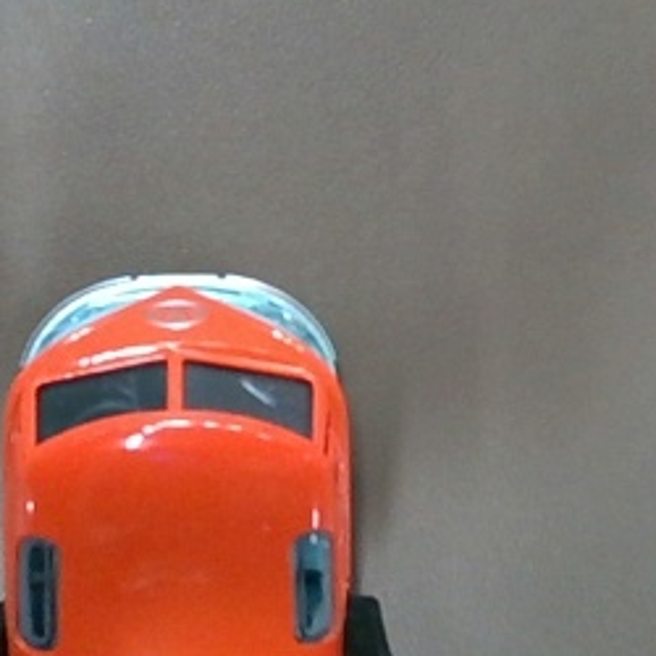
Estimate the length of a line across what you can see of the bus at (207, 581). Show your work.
Real size ≈ 4.4 cm
Endpoints: (6, 581), (347, 581)
Apparent size = 347 - 6 = 341 px
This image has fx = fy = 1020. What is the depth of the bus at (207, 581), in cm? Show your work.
Depth = focal length · real size / apparent size = 1020 · 4.4 / 341 = 13.2 cm
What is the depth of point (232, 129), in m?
0.168
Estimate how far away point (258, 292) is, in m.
0.164
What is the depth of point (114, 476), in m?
0.126
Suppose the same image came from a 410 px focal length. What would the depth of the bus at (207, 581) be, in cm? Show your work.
Depth = focal length · real size / apparent size = 410 · 4.4 / 341 = 5.3 cm
